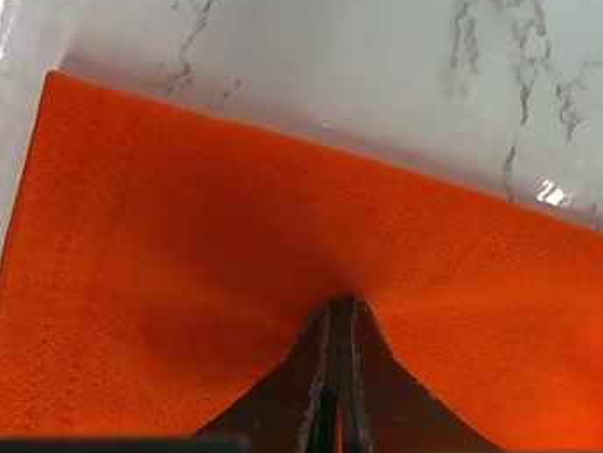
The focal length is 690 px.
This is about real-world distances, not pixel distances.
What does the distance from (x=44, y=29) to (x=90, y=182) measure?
0.090 ft

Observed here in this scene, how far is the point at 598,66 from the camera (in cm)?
14.0

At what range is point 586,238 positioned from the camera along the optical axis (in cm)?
15.3

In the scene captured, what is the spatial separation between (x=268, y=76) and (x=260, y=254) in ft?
0.115

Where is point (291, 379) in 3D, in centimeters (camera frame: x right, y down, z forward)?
(-0.1, 2.2, 10.0)

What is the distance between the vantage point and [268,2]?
124 millimetres

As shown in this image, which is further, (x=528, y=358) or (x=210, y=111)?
(x=528, y=358)

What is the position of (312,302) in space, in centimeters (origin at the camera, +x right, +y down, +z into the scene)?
(0.3, 1.6, 14.7)

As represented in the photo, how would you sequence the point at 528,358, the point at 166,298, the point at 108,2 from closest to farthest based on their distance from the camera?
the point at 108,2 → the point at 166,298 → the point at 528,358

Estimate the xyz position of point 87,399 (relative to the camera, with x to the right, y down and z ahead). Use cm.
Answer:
(-4.3, 3.5, 14.3)

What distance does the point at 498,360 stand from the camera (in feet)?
0.538

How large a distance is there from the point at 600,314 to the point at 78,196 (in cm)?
12.0

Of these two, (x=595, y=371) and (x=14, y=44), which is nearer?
(x=14, y=44)

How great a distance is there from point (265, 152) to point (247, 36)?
0.84 inches

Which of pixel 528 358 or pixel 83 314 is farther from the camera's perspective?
pixel 528 358

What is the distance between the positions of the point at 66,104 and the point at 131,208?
0.071 feet

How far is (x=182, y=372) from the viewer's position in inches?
5.74

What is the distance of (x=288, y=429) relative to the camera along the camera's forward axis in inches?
3.24

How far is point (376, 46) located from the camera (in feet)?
0.429

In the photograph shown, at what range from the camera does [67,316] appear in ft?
0.450

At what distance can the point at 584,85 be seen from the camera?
14.2cm

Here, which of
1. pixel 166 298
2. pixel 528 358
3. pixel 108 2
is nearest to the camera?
pixel 108 2
